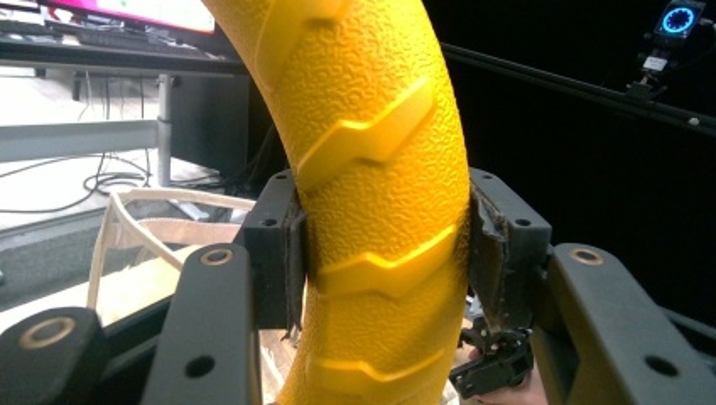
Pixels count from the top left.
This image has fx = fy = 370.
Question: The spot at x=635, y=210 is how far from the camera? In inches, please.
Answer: about 41.0 inches

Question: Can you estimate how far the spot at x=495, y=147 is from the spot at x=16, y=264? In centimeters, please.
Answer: about 174.0 centimeters

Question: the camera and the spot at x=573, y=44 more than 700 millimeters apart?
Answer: yes

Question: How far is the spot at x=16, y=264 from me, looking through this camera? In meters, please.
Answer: about 1.314 meters

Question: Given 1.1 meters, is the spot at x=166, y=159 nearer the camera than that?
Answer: no

